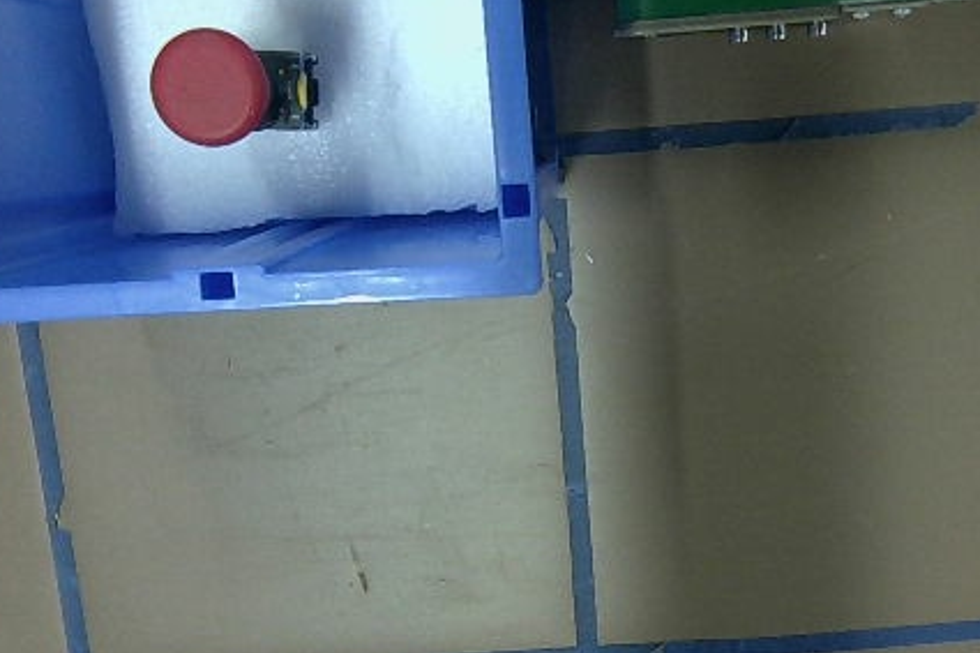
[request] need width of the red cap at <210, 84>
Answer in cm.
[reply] 3.8 cm
